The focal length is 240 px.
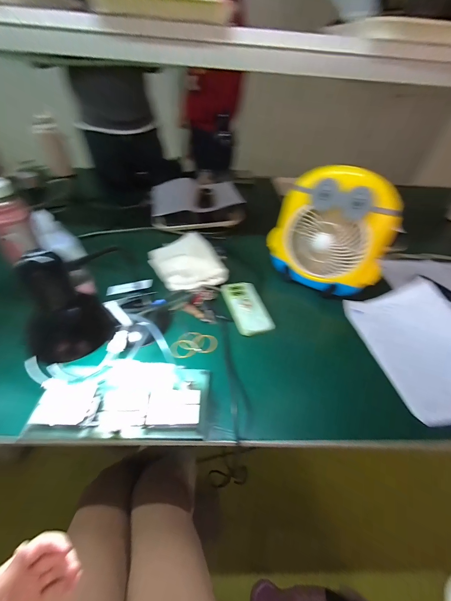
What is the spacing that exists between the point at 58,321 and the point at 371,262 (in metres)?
0.61

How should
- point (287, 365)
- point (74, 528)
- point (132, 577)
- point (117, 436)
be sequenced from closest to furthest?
point (117, 436) < point (132, 577) < point (74, 528) < point (287, 365)

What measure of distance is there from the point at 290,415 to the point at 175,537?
1.196 feet

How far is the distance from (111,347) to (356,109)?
40.52 inches

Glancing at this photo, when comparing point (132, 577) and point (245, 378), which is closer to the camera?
point (132, 577)

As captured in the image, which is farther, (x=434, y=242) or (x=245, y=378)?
(x=434, y=242)

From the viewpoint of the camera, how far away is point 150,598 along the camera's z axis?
1.338ft

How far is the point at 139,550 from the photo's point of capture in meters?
0.45

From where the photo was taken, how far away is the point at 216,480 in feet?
2.08

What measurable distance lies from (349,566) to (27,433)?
884mm

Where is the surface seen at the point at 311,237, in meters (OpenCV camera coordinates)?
(0.210, -0.152, 0.591)

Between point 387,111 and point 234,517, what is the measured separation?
210.7 cm

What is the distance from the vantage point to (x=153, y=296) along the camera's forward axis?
1.939ft

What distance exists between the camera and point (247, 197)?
116.8cm

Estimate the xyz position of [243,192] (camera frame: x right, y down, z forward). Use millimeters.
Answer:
(88, -517, 1167)

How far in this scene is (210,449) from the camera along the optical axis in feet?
3.16

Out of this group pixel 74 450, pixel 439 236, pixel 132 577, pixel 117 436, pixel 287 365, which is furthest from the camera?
pixel 439 236

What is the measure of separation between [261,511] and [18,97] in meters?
1.78

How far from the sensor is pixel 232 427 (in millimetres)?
395

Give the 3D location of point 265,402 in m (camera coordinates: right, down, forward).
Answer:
(0.111, 0.285, 0.682)

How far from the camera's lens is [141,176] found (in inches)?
58.61

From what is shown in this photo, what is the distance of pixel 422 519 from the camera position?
57.4 cm

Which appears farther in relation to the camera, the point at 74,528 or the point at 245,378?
the point at 245,378
